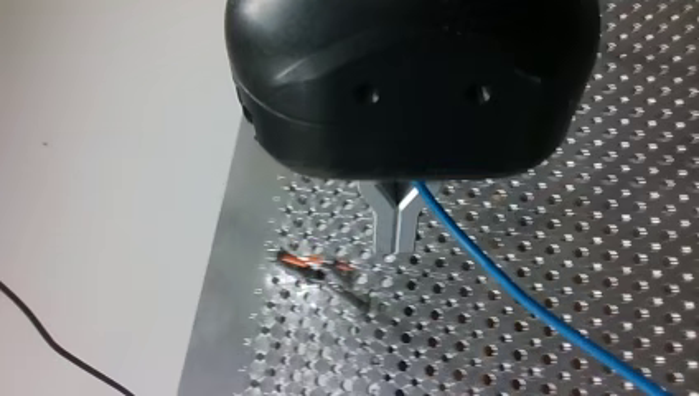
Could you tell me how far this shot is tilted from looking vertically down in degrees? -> 23°
